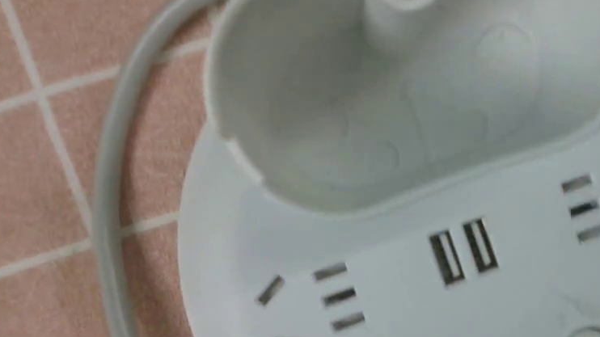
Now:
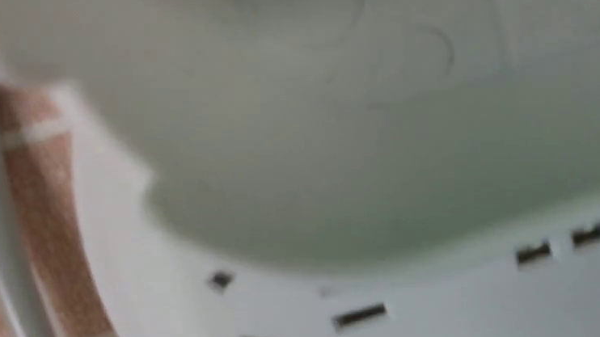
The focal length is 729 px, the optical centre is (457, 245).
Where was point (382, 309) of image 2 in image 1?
[362, 318]
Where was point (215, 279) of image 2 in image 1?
[260, 299]
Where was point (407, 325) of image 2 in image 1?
[378, 326]
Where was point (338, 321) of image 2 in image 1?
[335, 325]
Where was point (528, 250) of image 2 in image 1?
[451, 276]
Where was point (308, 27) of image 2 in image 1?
[316, 150]
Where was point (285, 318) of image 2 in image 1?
[301, 324]
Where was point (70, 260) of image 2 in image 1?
[157, 316]
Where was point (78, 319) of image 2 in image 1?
out of view
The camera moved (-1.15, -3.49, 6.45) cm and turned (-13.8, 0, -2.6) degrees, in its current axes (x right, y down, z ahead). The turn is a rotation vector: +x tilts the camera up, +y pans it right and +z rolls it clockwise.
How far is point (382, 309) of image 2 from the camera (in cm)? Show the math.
Match in image 1: (362, 318)
Lens distortion: small
Corrected for the turn = (362, 318) rotated by (13.8, 0, 2.6) degrees = (362, 137)
Shift in y = 137 − 309 = -172 px
Pixels from centre = 137 − 245 = -108 px
Depth = (focal length × move down − pixels from centre × move ahead) / shift = (729 × (-3.49) − (-108) × 6.45) / (-172) = (-2544.21 − (-696.6)) / (-172) = -1847.61 / (-172) = 10.7 cm
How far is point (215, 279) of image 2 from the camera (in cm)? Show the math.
Match in image 1: (260, 299)
Lens distortion: small
Corrected for the turn = (260, 299) rotated by (13.8, 0, 2.6) degrees = (259, 113)
Shift in y = 113 − 279 = -166 px
Pixels from centre = 113 − 245 = -132 px
Depth = (focal length × move down − pixels from centre × move ahead) / shift = (729 × (-3.49) − (-132) × 6.45) / (-166) = (-2544.21 − (-851.4)) / (-166) = -1692.81 / (-166) = 10.2 cm
